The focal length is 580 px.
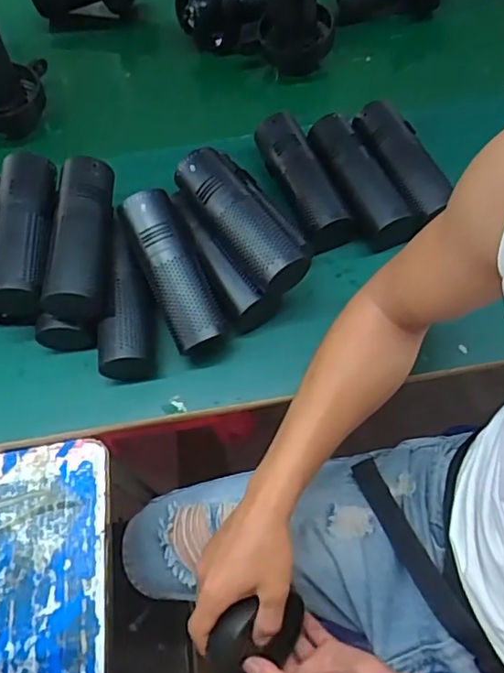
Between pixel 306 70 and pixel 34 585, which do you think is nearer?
pixel 34 585

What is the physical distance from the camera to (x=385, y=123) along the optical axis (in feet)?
2.12

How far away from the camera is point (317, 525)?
58.0cm

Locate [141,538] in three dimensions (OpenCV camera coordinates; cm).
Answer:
(-12.1, 22.1, 64.6)

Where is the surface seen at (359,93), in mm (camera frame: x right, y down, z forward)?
(151, -342, 809)

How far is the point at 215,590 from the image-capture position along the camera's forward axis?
483 millimetres

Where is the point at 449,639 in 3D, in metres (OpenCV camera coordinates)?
(0.171, 0.261, 0.508)

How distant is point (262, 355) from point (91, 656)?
305 millimetres

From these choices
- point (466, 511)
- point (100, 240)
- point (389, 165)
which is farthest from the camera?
point (389, 165)

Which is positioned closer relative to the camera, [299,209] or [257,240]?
[257,240]

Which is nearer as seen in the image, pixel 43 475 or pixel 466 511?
pixel 466 511

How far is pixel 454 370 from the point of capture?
57.7 centimetres

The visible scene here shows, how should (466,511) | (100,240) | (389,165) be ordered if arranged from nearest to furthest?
1. (466,511)
2. (100,240)
3. (389,165)

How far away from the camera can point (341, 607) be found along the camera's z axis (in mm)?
579

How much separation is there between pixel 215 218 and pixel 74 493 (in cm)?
29.7

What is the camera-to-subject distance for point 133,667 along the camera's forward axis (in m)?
0.82

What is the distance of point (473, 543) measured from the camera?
18.99 inches

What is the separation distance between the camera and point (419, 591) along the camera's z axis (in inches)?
21.47

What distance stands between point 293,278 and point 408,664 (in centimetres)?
36.4

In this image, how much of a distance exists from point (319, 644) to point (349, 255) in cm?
39.1

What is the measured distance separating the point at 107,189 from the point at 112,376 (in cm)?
18.8

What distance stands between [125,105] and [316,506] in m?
0.62

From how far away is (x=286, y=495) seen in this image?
49.4 cm
